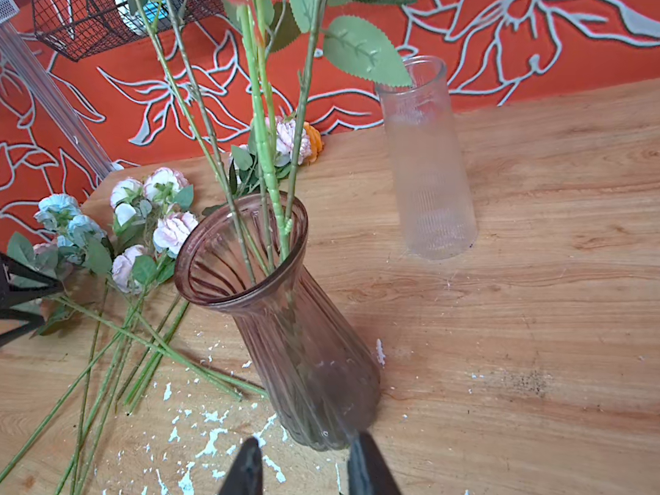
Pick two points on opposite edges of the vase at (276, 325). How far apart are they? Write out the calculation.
Real size ~ 21.9 cm
Opposite edges: (222, 207), (333, 449)
Apparent size = sqrt((333 - 222)**2 + (449 - 207)**2) = 266 px
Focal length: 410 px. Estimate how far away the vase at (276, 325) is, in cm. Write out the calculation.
Depth = focal length * real size / apparent size = 410 * 21.9 / 266 = 33.8 cm
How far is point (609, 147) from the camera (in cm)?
51.0
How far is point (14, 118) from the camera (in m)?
0.863
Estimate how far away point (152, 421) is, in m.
0.463
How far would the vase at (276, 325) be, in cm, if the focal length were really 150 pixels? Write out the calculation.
Depth = focal length * real size / apparent size = 150 * 21.9 / 266 = 12.3 cm
